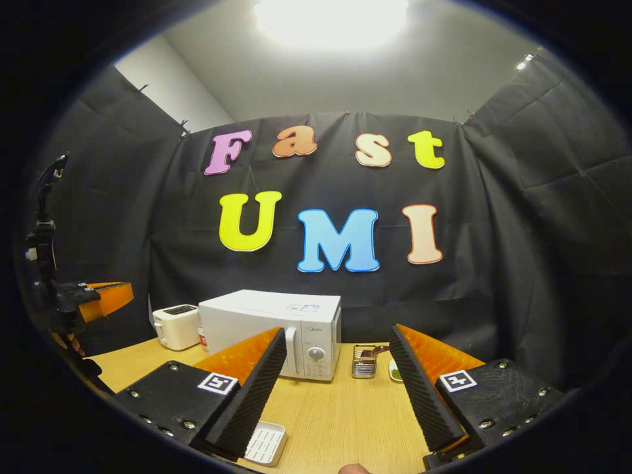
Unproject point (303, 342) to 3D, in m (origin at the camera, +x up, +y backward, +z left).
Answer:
(-0.304, -0.478, 0.039)

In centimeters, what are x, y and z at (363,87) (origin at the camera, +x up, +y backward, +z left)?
(183.1, -169.0, -44.8)

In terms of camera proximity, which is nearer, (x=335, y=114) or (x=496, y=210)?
(x=496, y=210)

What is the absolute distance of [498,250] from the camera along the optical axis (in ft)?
2.224

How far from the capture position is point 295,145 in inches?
39.44

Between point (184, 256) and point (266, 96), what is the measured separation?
7.215ft

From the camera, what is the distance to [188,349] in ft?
1.893

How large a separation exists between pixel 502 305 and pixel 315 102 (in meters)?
2.689

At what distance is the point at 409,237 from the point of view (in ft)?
2.802

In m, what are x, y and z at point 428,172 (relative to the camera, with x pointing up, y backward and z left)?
(0.374, -0.898, -0.552)

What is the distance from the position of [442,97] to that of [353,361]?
8.744 ft

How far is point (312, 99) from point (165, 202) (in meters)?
2.005

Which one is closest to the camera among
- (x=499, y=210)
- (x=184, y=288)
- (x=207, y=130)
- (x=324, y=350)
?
(x=324, y=350)

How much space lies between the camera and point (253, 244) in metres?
0.920

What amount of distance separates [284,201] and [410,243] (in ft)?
1.987

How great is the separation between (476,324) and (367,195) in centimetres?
87.3

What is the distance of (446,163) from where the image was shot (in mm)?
889

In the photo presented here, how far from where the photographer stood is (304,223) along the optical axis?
92.4 centimetres

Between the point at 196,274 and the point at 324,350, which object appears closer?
the point at 324,350

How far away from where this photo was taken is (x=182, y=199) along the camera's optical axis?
1011 millimetres

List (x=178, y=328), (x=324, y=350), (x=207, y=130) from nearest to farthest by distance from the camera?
1. (x=324, y=350)
2. (x=178, y=328)
3. (x=207, y=130)

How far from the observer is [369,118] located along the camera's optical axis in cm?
100.8
